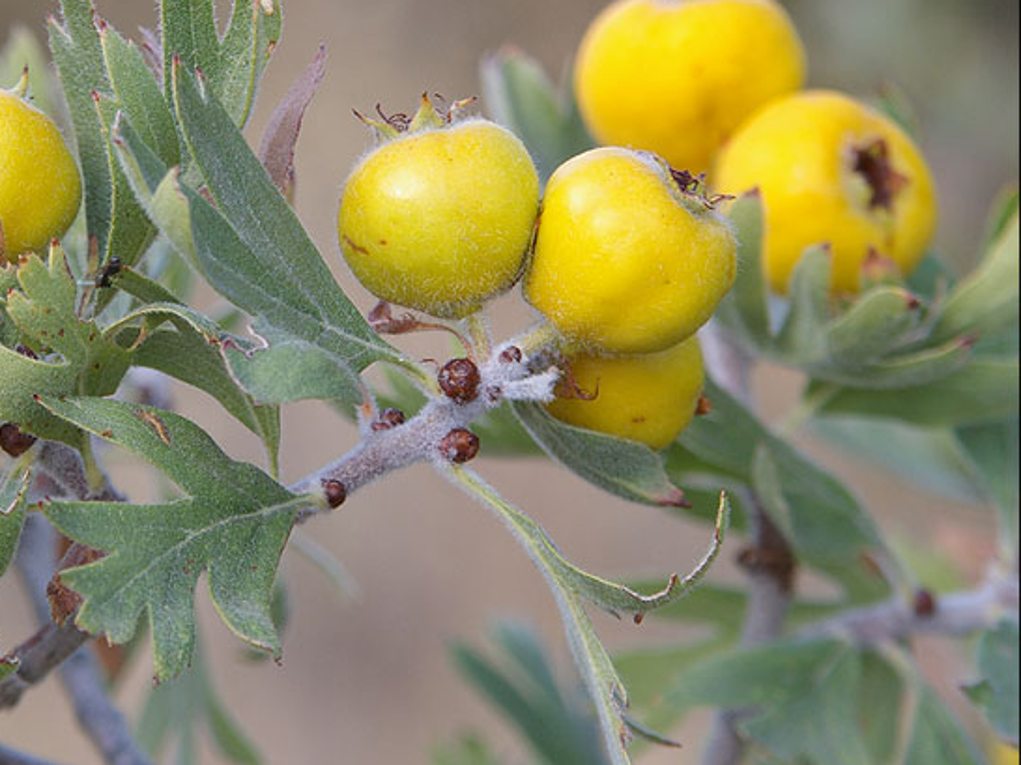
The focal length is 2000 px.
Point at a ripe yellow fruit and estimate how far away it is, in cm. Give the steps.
Pixel: (685, 66)
Opposite edges: (578, 103), (793, 28)
Size in the image = √((793 - 578)² + (103 - 28)²) = 228 px
Actual size ≈ 2.1 cm
Depth = focal length × actual size / size in the image = 2000 × 2.1 / 228 = 18.4 cm
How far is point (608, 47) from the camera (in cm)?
18.6
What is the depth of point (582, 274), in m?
0.12
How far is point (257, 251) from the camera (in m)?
0.13
